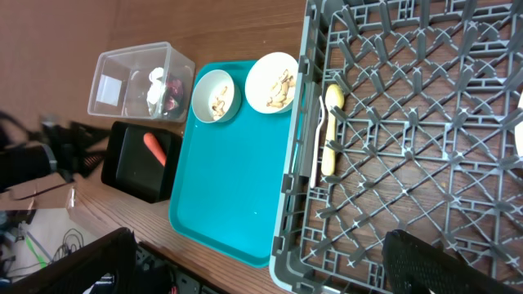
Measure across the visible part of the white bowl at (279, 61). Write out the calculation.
True size ≈ 11.9 cm
Opposite edges: (266, 112), (275, 52)
Apparent size = √((275 - 266)² + (112 - 52)²) = 61 px
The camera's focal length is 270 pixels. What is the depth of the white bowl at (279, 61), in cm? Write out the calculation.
Depth = focal length · true size / apparent size = 270 · 11.9 / 61 = 52.7 cm
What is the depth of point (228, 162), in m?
0.582
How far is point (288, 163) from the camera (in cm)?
39.6
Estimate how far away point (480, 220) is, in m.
0.340
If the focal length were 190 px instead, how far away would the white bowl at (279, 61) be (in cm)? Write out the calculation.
Depth = focal length · true size / apparent size = 190 · 11.9 / 61 = 37.1 cm
